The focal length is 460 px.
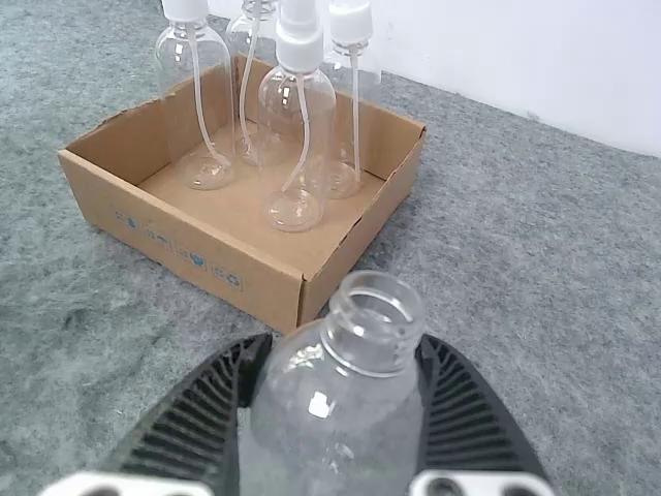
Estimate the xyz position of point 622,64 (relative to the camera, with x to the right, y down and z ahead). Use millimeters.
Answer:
(228, -149, 377)

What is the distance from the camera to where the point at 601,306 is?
0.289 meters

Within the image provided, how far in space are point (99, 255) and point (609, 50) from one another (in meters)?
0.405

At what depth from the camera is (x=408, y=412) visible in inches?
4.33

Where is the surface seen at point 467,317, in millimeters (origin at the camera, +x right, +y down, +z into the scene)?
(74, 40, 271)

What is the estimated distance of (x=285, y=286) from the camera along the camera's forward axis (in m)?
0.214

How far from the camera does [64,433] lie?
0.203 metres

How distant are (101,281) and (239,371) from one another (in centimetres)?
18.6

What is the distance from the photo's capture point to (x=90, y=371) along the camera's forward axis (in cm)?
22.3

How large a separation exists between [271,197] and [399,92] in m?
0.203

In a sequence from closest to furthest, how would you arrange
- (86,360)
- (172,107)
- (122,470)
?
(122,470)
(86,360)
(172,107)

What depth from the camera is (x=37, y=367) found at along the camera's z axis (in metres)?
0.222

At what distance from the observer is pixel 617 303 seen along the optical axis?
0.959 ft

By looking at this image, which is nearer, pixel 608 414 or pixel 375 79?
pixel 608 414

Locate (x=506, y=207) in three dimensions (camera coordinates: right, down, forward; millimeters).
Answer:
(122, -31, 344)

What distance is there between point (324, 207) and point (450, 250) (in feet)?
0.290

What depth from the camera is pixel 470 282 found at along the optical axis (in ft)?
0.950

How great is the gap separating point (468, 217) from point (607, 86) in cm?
18.6

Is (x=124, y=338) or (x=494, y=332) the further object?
(x=494, y=332)

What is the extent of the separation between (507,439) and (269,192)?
0.790 feet

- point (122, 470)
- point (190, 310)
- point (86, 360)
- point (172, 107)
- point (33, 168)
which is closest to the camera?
point (122, 470)

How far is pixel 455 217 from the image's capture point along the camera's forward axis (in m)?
0.329

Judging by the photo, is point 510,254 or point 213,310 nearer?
point 213,310
